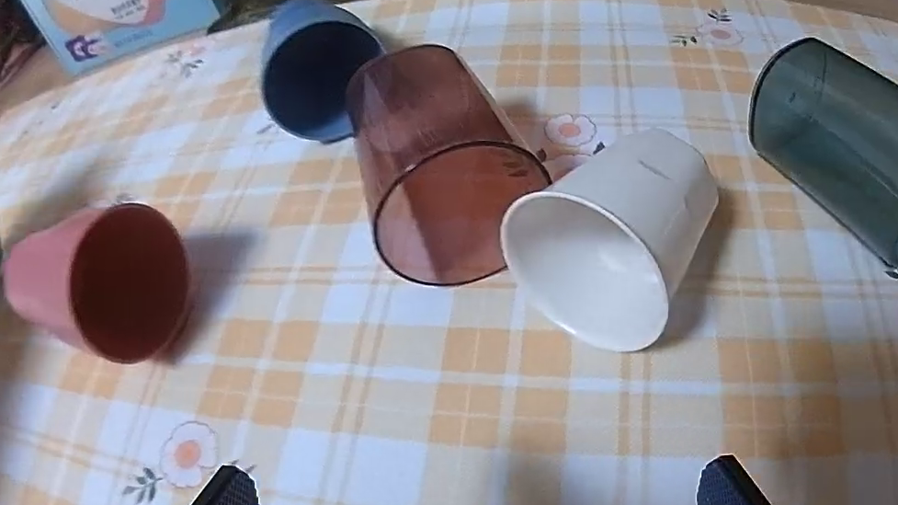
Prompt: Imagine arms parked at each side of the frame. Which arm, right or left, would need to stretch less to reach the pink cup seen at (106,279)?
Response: left

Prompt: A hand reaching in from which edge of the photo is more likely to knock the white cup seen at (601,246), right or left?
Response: right

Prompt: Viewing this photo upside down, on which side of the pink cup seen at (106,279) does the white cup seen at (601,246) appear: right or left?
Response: left

